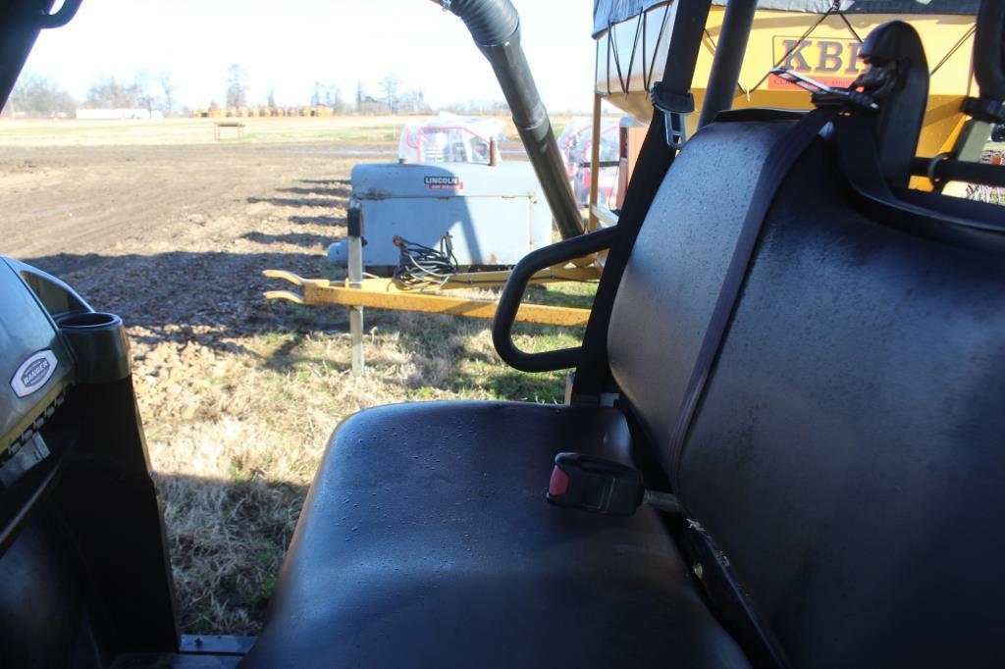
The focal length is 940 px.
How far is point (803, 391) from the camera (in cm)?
86.8
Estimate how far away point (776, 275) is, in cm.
94.3
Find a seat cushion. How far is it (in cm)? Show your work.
Position in the image: (478, 550)
Opposite edges: (297, 531), (692, 579)
Apparent size = sqrt((692 - 297)^2 + (579 - 531)^2) = 398 px
True size ≈ 45.0 cm
Depth = focal length * true size / apparent size = 940 * 45.0 / 398 = 106.3 cm
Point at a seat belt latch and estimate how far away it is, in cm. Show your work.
Position in the image: (602, 487)
Opposite edges: (552, 475), (678, 505)
Apparent size = sqrt((678 - 552)^2 + (505 - 475)^2) = 130 px
True size ≈ 15.6 cm
Depth = focal length * true size / apparent size = 940 * 15.6 / 130 = 112.8 cm
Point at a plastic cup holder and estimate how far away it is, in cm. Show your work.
Position in the image: (88, 321)
Opposite edges: (56, 323), (121, 320)
Apparent size = sqrt((121 - 56)^2 + (323 - 320)^2) = 65 px
True size ≈ 8.1 cm
Depth = focal length * true size / apparent size = 940 * 8.1 / 65 = 117.1 cm
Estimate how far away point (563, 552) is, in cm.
108.0
